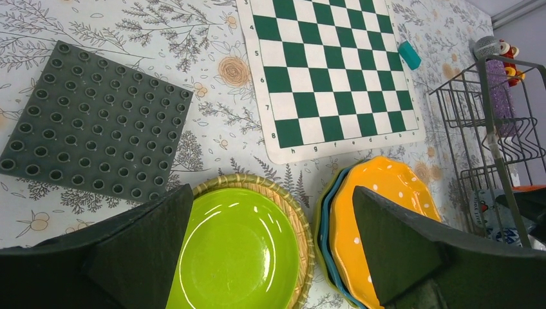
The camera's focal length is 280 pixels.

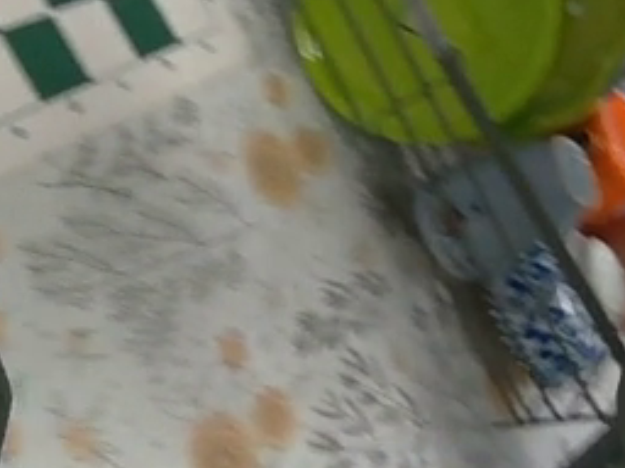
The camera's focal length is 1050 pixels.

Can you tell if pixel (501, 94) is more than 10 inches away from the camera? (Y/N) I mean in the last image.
Y
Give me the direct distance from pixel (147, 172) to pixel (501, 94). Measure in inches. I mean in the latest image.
Roughly 8.5 inches
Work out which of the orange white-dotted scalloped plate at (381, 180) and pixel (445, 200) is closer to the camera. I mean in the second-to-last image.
The orange white-dotted scalloped plate at (381, 180)
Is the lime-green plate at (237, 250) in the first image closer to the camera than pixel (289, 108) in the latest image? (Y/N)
Y
